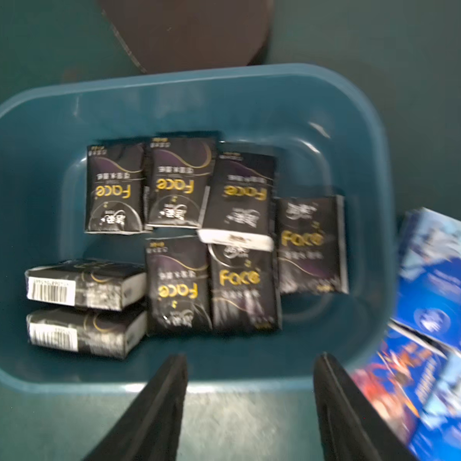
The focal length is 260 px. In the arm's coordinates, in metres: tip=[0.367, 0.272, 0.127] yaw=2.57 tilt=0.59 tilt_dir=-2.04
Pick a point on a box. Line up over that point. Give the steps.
Box: at (27, 160)
Where the gripper would land: (247, 321)
Gap right in the image ~ -0.158 m
Gap up in the image ~ 0.104 m
Image right, in the arm's axes = (cos(yaw), sin(yaw)) = (cos(2.57), sin(2.57)) = (-0.841, 0.541)
Image up, in the arm's axes = (-sin(yaw), cos(yaw)) = (-0.541, -0.841)
Move = gap right * image right + gap up * image up = -0.158 * (-0.841, 0.541) + 0.104 * (-0.541, -0.841) = (0.077, -0.173) m
Goal = tip + move = (0.367, 0.272) + (0.077, -0.173) = (0.444, 0.099) m
Length of the move = sqrt(0.077**2 + (-0.173)**2) = 0.189 m
Lined up already (within 0.02 m)? 0.189 >= 0.02, so no
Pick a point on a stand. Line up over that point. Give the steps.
Stand: at (186, 32)
Where the gripper would land: (247, 321)
Gap right in the image ~ -0.052 m
Gap up in the image ~ 0.212 m
Image right, in the arm's axes = (cos(yaw), sin(yaw)) = (cos(2.57), sin(2.57)) = (-0.841, 0.541)
Image up, in the arm's axes = (-sin(yaw), cos(yaw)) = (-0.541, -0.841)
Move = gap right * image right + gap up * image up = -0.052 * (-0.841, 0.541) + 0.212 * (-0.541, -0.841) = (-0.071, -0.206) m
Goal = tip + move = (0.367, 0.272) + (-0.071, -0.206) = (0.296, 0.066) m
Length of the move = sqrt((-0.071)**2 + (-0.206)**2) = 0.218 m
Lined up already (within 0.02 m)? 0.218 >= 0.02, so no
